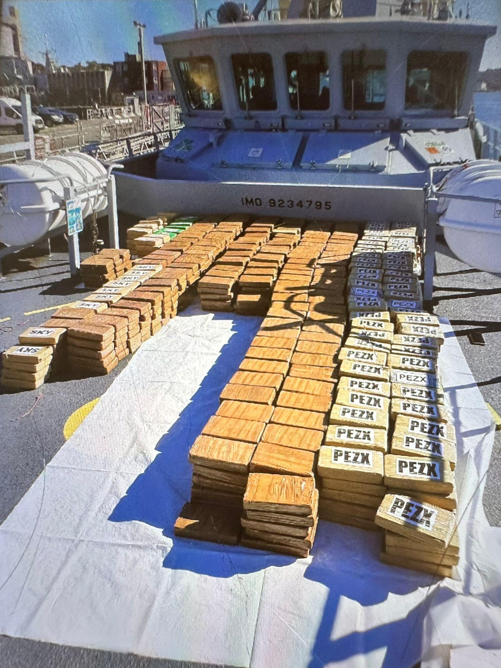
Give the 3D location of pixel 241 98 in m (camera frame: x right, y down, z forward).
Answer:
(-0.25, -6.38, 15.29)

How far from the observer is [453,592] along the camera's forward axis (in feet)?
15.4

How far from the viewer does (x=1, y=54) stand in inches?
268

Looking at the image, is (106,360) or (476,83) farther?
(476,83)

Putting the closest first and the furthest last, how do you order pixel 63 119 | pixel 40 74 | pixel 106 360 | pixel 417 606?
1. pixel 417 606
2. pixel 106 360
3. pixel 40 74
4. pixel 63 119

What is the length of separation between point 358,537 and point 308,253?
7233 millimetres

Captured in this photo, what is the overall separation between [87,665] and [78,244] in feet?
33.8

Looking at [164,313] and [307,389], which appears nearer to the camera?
[307,389]

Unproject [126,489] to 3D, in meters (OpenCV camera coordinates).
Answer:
(-1.32, 1.67, 6.02)

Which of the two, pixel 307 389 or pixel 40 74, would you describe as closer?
pixel 307 389

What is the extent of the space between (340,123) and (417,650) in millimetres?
13374

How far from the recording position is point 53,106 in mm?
40750

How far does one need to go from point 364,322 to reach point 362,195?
591 cm

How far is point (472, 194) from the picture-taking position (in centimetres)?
848

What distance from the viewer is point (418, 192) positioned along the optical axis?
12836 mm

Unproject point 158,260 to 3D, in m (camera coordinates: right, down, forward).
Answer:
(-1.86, -1.48, 11.40)

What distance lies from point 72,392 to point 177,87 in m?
11.6

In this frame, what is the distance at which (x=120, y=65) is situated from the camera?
83.7ft

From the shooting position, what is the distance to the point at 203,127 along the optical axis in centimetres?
1633

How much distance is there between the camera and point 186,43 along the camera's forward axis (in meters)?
15.1

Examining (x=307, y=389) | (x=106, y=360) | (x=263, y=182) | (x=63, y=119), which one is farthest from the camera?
(x=63, y=119)

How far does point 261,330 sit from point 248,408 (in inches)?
91.2

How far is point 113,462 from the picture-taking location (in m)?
6.46
